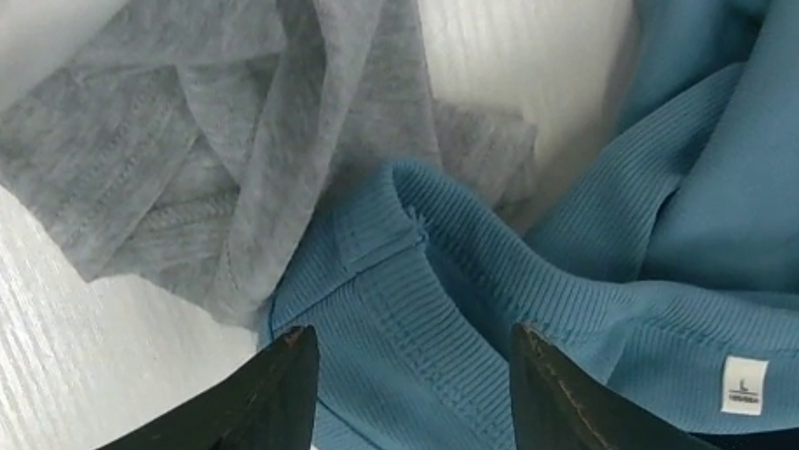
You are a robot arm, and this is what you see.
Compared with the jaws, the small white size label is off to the right.
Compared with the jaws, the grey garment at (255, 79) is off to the left.
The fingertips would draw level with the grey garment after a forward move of 5.4 centimetres.
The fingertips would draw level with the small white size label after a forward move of 1.3 centimetres.
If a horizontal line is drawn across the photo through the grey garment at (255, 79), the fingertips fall below it.
